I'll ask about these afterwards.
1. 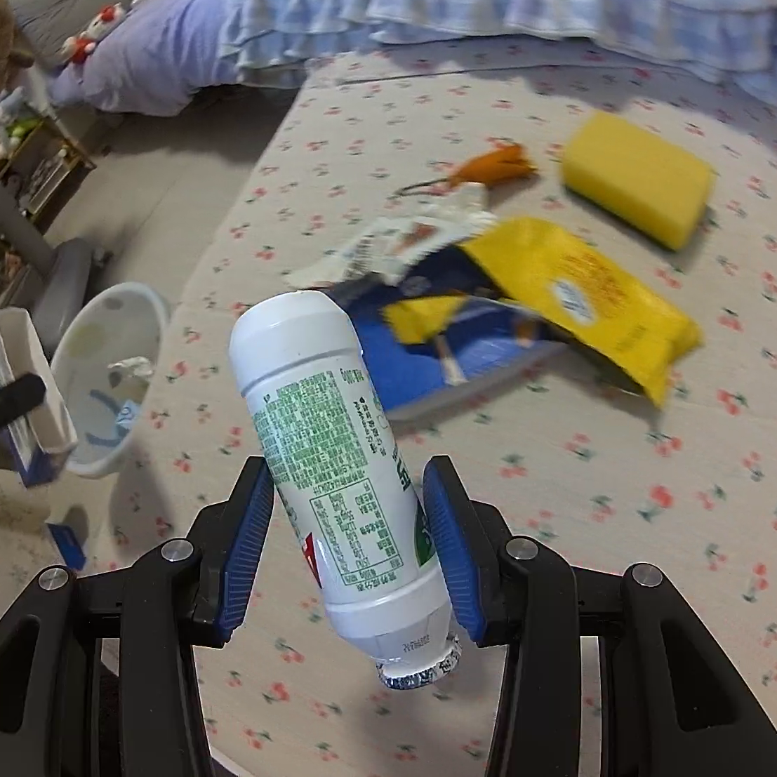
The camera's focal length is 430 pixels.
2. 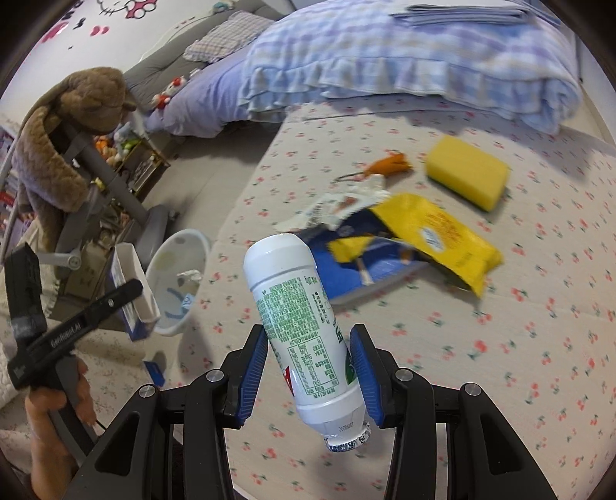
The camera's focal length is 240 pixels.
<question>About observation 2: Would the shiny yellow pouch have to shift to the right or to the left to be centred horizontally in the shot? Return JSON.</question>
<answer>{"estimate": "left"}</answer>
